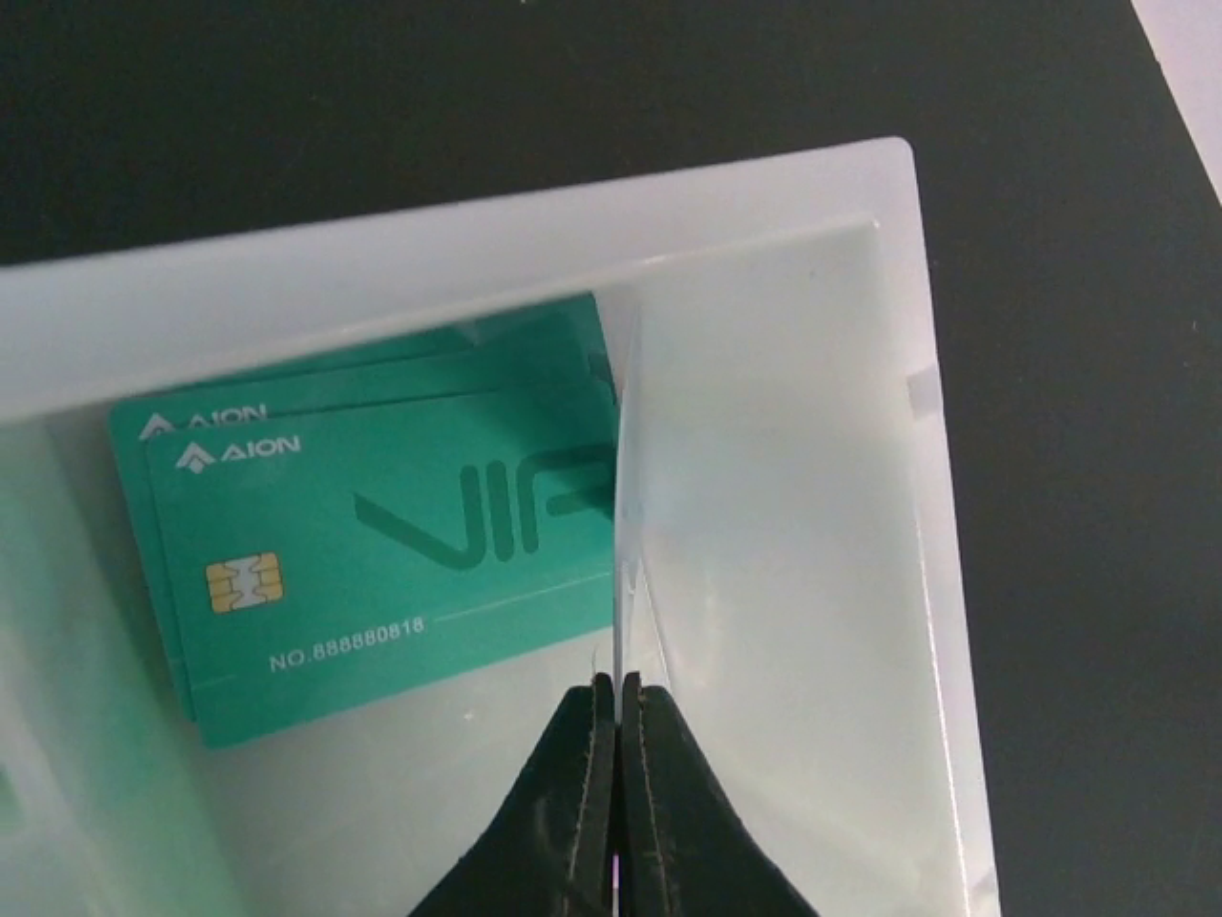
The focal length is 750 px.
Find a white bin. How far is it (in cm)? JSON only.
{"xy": [787, 553], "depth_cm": 13.3}
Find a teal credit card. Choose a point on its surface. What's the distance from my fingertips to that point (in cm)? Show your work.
Where the fingertips would meet: at (617, 723), depth ≈ 9.6 cm
Teal credit card: at (363, 554), depth ≈ 13.5 cm
Forward = object depth − fingertip depth = 13.5 − 9.6 = 3.9 cm
Right of the fingertips ≈ -4.5 cm
Down from the fingertips ≈ -1.7 cm
Distance = √(forward² + right² + down²) = √(3.9² + (-4.5)² + (-1.7)²) = 6.2 cm
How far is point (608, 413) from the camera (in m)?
0.159
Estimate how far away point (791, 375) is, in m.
0.118
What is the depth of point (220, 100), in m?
0.125
